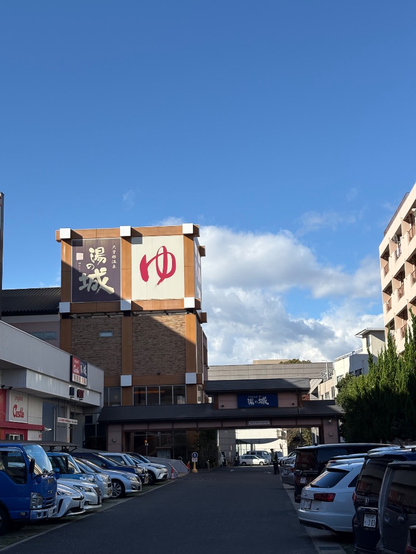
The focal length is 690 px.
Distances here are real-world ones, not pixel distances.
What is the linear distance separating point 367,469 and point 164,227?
175ft

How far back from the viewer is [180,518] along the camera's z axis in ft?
62.8

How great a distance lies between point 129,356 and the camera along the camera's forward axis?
60.0 metres

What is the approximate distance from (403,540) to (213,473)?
158ft

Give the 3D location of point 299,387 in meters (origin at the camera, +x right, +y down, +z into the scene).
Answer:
(6.96, 8.38, 52.22)

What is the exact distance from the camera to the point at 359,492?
33.4 feet

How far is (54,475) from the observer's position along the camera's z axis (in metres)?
17.2

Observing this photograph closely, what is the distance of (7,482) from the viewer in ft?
52.3

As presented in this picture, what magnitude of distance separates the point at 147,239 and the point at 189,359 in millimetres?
11438

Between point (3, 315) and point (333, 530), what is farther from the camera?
point (3, 315)

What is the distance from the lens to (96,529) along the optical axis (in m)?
17.0

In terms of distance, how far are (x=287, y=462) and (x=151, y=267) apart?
24578mm

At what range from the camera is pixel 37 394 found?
127 feet

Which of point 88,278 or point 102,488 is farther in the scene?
point 88,278

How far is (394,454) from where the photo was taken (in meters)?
9.01

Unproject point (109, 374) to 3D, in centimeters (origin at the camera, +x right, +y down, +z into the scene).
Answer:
(-859, 850, 6000)

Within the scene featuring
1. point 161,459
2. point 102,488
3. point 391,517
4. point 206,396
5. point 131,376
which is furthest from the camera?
point 206,396

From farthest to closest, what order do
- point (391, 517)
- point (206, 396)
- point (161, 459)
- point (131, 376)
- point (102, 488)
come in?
point (206, 396), point (131, 376), point (161, 459), point (102, 488), point (391, 517)

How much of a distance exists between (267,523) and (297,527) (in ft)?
3.64

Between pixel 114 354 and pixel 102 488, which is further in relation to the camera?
pixel 114 354

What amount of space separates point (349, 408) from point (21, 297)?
33.4 metres

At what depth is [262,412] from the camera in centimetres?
5262

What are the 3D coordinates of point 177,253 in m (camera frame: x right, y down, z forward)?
(-2.72, -2.07, 61.59)
